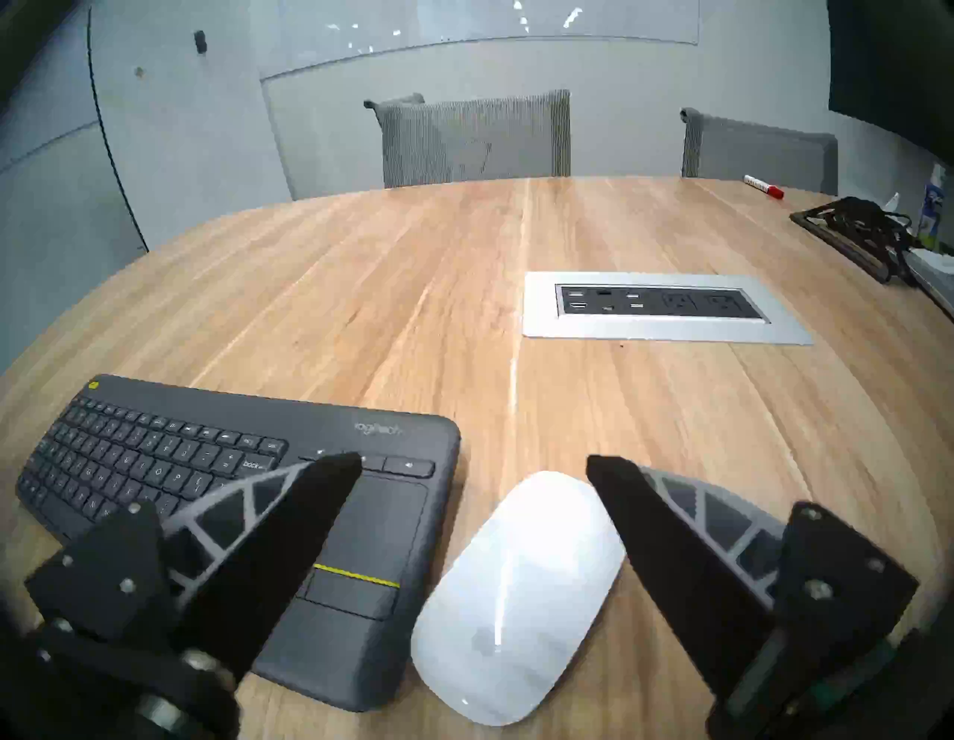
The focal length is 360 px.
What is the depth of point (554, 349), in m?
0.278
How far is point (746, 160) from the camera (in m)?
0.731
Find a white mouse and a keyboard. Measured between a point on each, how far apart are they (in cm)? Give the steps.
White mouse: at (501, 625), depth ≈ 12.4 cm
Keyboard: at (130, 440), depth ≈ 20.4 cm
Difference across the image ≈ 24.3 cm
Depth difference = 20.4 - 12.4 = 8.0 cm
Distance = √(difference across the image² + depth difference²) = √(24.3² + 8.0²) = 25.6 cm
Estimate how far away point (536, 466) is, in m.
0.197
